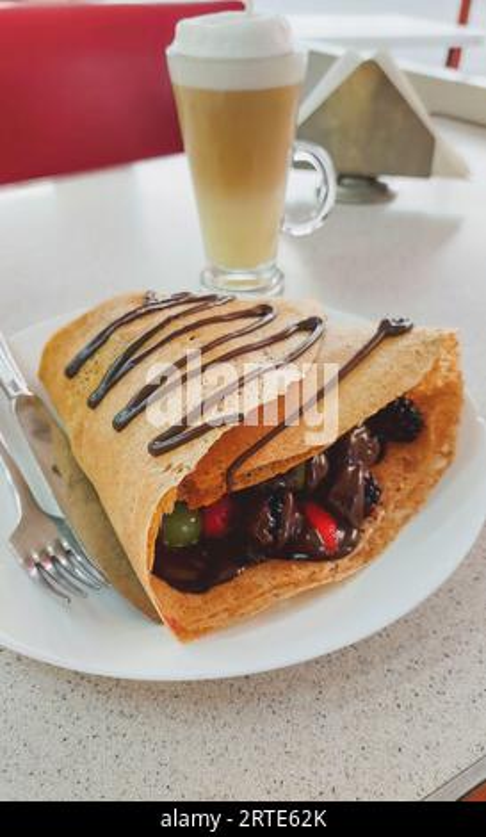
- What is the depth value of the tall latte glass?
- 59.8 cm
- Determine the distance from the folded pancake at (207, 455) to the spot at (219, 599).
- 6.2 cm
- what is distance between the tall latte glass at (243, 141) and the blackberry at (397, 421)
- 18.0 cm
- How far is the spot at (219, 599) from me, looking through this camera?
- 42.9 cm
